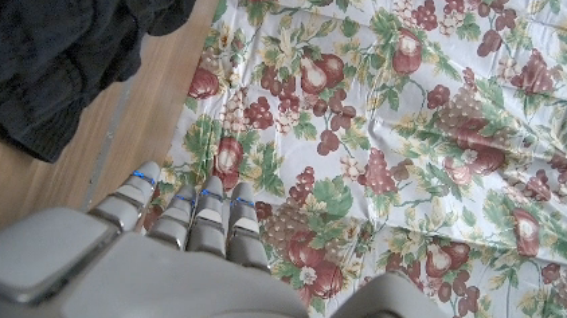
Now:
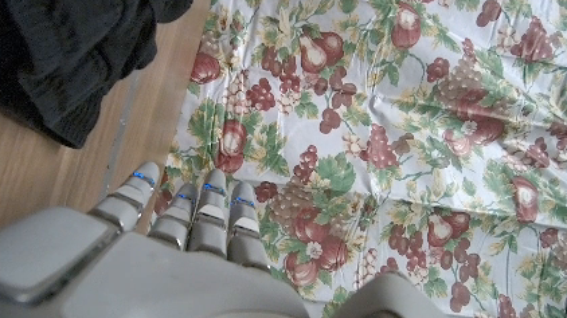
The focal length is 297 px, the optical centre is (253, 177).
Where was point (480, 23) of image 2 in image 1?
[481, 53]
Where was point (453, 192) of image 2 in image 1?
[452, 222]
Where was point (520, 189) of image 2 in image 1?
[521, 222]
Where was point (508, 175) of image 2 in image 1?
[509, 206]
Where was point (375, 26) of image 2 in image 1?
[376, 50]
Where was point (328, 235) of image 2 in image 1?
[323, 260]
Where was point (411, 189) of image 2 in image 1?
[410, 217]
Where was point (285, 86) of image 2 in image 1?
[284, 106]
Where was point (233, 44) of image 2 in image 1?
[233, 62]
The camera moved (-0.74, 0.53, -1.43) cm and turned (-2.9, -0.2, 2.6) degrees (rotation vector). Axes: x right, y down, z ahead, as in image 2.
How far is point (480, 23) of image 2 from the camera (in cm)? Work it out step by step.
Match in image 1: (481, 53)
Lens distortion: small, but non-square pixels can throw off triangulation
Depth by eye ≈ 62.6 cm
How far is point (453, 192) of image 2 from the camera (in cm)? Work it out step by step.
Match in image 1: (452, 222)
Lens distortion: small
With the camera's turn undone = (452, 222) rotated by (2.9, 0.2, -2.6) degrees = (454, 198)
Parallax in y = 198 - 192 = 6 px, too small to triangulate
Depth by eye ≈ 59.5 cm
